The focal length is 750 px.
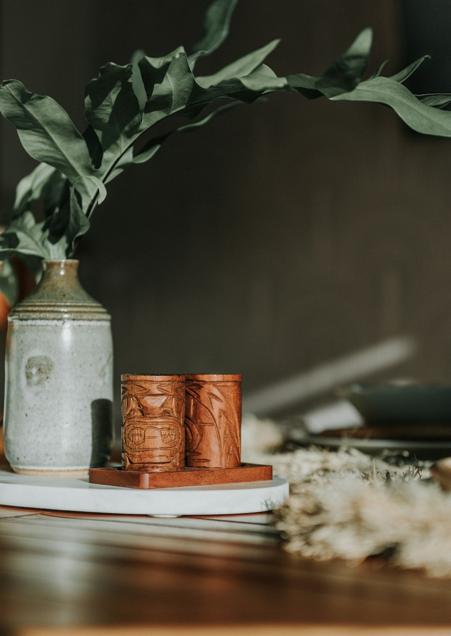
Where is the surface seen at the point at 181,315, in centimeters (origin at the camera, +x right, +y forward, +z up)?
(-19, 324, 1)

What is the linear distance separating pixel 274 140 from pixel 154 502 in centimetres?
261

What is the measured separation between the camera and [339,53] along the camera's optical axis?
9.84 feet

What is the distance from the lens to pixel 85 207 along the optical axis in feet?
2.90

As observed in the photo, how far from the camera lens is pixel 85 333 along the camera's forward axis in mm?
850

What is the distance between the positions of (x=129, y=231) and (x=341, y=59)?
2.83 metres

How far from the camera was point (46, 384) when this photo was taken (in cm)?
83

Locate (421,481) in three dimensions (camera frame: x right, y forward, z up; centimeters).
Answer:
(17, 64, -14)

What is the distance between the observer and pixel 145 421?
71 cm

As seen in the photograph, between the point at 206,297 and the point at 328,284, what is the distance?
0.53 metres

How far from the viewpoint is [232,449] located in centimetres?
75

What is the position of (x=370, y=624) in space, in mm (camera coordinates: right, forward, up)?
(70, 364, -148)

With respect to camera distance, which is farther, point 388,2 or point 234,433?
point 388,2

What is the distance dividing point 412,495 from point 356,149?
2.62 metres

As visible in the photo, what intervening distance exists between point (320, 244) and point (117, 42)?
138cm

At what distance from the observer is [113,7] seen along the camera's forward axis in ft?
11.3

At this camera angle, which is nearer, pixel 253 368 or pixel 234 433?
pixel 234 433

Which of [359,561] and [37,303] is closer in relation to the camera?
[359,561]

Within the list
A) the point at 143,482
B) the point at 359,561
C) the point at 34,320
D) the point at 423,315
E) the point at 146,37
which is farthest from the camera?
the point at 146,37

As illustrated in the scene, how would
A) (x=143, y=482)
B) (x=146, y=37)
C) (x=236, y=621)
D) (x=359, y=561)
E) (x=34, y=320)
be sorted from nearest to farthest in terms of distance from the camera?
(x=236, y=621)
(x=359, y=561)
(x=143, y=482)
(x=34, y=320)
(x=146, y=37)

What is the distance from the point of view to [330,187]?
299 centimetres

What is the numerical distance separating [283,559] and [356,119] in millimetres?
2683

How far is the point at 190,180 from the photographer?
3270 millimetres
